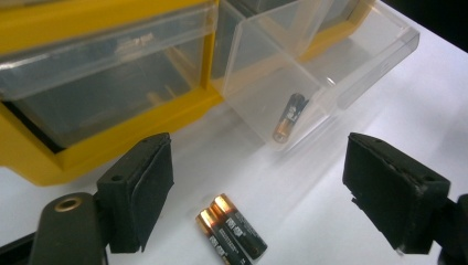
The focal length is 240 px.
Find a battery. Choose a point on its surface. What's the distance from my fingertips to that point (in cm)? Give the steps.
Where the fingertips would meet: pixel (254, 148), depth ~ 11.4 cm
Battery: pixel (230, 215), depth ~ 17.2 cm
Forward = object depth - fingertip depth = 17.2 - 11.4 = 5.8 cm
Right of the fingertips ~ -1.2 cm
Down from the fingertips ~ 5.2 cm
Straight-line distance = sqrt(forward**2 + right**2 + down**2) = sqrt(5.8**2 + (-1.2)**2 + 5.2**2) = 7.9 cm
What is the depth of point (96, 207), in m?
0.063
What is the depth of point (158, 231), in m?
0.168
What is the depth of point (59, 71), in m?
0.107
